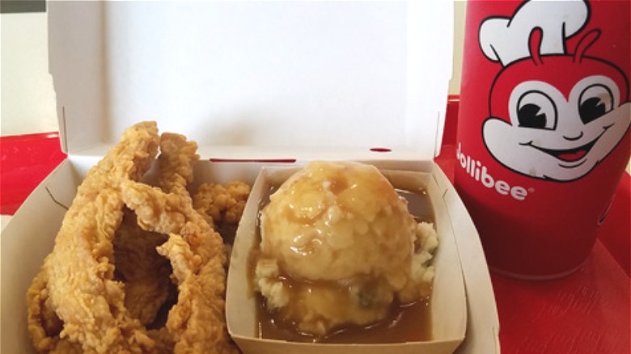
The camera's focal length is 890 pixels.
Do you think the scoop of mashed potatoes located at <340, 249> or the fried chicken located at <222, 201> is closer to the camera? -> The scoop of mashed potatoes is nearer the lens.
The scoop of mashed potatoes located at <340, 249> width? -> I'd estimate 7.3 centimetres.
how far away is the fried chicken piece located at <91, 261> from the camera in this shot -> Estimated at 34.9 centimetres.
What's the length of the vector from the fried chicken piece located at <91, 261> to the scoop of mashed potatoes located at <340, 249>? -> roughly 9.8 centimetres
